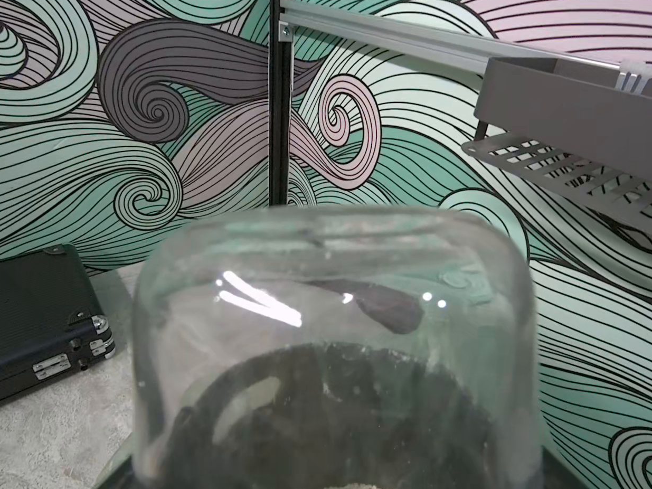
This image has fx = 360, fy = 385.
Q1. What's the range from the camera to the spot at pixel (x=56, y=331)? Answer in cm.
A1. 43.3 cm

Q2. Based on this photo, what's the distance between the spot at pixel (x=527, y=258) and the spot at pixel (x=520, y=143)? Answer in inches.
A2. 7.6 in

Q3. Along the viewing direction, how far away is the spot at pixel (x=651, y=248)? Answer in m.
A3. 0.315 m

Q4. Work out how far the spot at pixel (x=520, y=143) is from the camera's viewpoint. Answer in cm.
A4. 26.1 cm

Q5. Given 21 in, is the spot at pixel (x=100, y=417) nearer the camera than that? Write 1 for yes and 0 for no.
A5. 1

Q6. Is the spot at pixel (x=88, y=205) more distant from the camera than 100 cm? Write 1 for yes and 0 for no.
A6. 0

